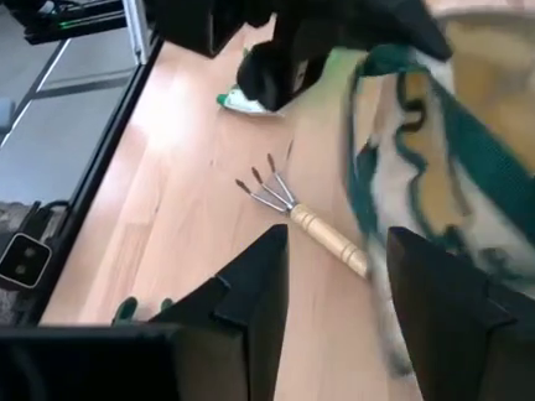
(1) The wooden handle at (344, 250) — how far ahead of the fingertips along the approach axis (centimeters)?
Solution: 19.6cm
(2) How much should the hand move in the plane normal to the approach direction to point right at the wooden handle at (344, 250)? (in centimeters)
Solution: 2.2cm right; 11.9cm down
